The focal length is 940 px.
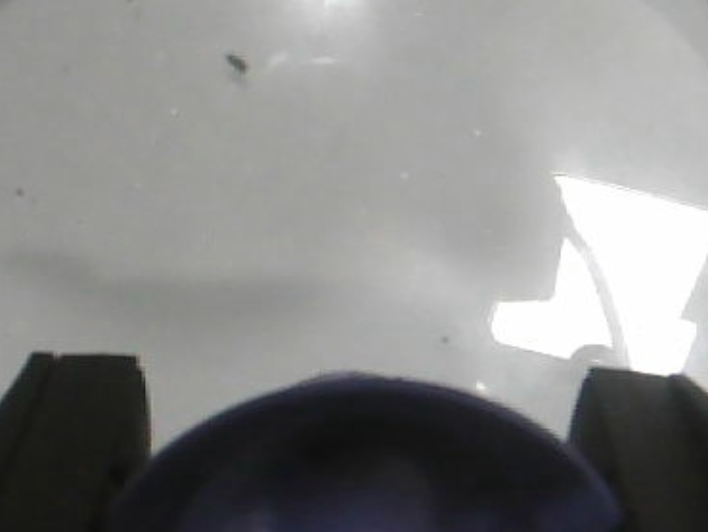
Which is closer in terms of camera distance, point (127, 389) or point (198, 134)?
point (127, 389)

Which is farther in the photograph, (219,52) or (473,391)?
(473,391)

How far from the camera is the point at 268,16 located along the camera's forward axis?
0.444 feet

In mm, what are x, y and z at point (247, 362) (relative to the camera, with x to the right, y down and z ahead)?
(-18, 16, 158)

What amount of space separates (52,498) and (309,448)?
2.6 cm

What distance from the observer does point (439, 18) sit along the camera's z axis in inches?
5.38

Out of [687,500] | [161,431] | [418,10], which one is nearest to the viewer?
[687,500]

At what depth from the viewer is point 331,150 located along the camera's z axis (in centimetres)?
14.4

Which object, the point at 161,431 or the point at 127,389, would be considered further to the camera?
the point at 161,431

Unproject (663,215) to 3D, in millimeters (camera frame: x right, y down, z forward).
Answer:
(50, -8, 151)

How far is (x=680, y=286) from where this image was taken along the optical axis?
0.512ft

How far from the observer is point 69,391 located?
100mm

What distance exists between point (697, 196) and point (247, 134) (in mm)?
72

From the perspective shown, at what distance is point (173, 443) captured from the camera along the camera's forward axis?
3.63 inches

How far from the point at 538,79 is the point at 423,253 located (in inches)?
1.30

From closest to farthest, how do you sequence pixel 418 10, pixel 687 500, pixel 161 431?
pixel 687 500 → pixel 418 10 → pixel 161 431

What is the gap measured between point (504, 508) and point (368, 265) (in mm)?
61

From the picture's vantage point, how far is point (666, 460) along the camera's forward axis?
0.096m

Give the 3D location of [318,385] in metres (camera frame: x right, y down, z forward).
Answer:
(-0.003, 0.012, 0.092)

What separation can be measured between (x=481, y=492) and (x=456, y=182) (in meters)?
0.061

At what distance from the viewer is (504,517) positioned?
99mm

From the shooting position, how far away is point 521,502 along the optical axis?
3.82 inches
